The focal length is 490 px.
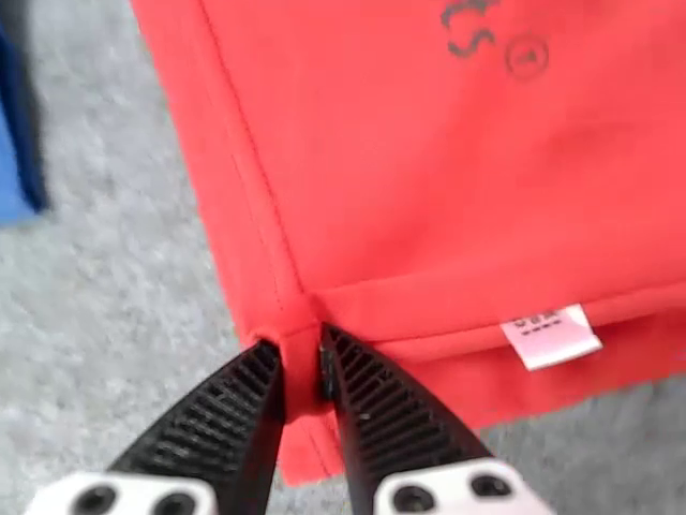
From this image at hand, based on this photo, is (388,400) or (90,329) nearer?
(388,400)

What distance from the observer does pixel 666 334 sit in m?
0.12

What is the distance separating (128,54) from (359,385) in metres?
0.12

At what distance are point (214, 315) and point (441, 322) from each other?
67 mm

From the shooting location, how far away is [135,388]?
150mm

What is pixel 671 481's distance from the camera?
0.14 meters

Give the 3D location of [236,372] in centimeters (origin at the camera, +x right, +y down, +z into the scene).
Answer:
(-2.0, 2.5, 10.3)

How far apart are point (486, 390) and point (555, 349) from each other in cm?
2.1

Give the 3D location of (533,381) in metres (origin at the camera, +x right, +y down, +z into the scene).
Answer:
(0.053, 0.033, 0.128)

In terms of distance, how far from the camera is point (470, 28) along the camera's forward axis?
0.405 feet

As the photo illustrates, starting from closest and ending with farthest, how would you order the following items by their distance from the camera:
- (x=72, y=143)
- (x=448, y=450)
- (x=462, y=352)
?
(x=448, y=450)
(x=462, y=352)
(x=72, y=143)

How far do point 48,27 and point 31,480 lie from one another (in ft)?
0.46

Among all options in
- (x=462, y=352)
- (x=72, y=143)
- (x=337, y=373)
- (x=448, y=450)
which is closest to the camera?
(x=448, y=450)

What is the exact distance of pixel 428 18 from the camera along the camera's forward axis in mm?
124

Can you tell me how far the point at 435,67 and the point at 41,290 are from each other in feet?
0.43

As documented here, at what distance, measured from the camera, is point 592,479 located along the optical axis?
0.15 m

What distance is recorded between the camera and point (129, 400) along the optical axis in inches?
5.93

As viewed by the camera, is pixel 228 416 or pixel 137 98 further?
pixel 137 98

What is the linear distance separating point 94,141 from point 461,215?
4.23 inches

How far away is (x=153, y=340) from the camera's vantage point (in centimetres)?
14.8

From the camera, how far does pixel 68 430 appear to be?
0.500 ft

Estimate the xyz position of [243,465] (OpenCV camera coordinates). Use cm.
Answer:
(-1.5, 3.5, 8.1)

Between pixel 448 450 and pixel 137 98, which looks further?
pixel 137 98
